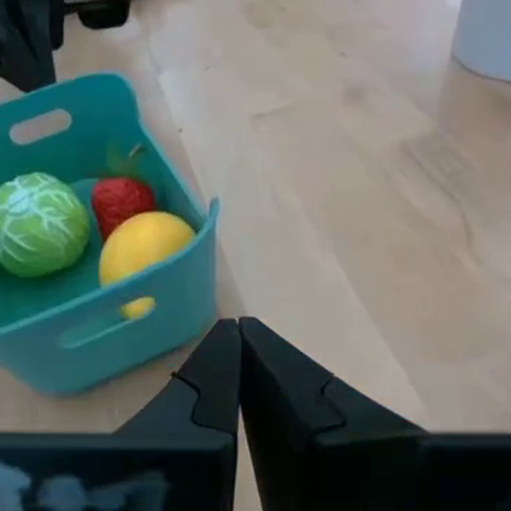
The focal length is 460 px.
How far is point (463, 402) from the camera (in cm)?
15.7
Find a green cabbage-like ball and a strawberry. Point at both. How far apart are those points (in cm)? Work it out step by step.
Green cabbage-like ball: at (33, 224), depth ≈ 20.1 cm
Strawberry: at (121, 193), depth ≈ 22.0 cm
Difference in the image plane ≈ 3.9 cm
Depth difference = 22.0 - 20.1 = 1.9 cm
Distance = √(difference in the image plane² + depth difference²) = √(3.9² + 1.9²) = 4.3 cm
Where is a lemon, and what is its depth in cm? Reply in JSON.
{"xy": [155, 233], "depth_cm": 17.8}
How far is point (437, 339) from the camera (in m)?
0.174
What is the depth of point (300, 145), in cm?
27.0
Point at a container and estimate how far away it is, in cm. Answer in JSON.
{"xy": [44, 325], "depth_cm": 14.0}
